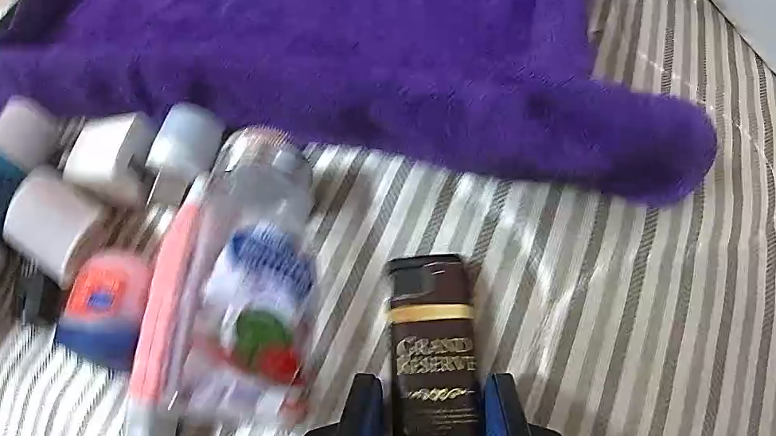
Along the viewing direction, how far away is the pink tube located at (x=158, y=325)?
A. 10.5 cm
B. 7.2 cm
A. 10.5 cm
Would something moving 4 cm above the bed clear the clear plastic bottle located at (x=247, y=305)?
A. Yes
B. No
A. Yes
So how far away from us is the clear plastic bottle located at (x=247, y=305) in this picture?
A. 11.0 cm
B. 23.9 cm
A. 11.0 cm
